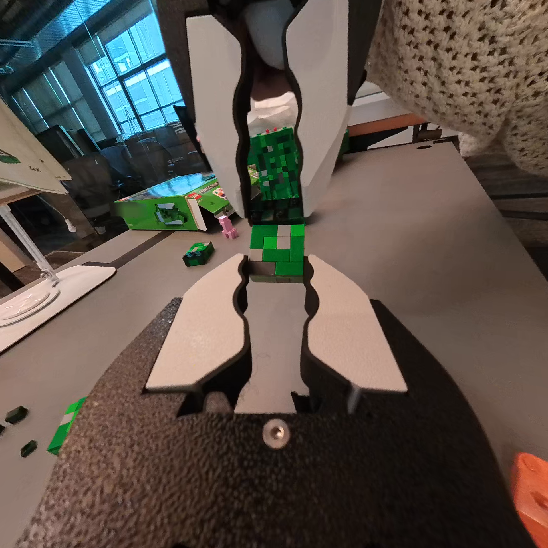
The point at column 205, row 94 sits 0.115 m from the camera.
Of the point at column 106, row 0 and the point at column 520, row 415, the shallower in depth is the point at column 520, row 415.
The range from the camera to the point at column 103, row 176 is 2.943 m.
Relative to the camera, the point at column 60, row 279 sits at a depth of 0.429 m.
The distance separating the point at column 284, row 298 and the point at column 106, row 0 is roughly 5.665 m.
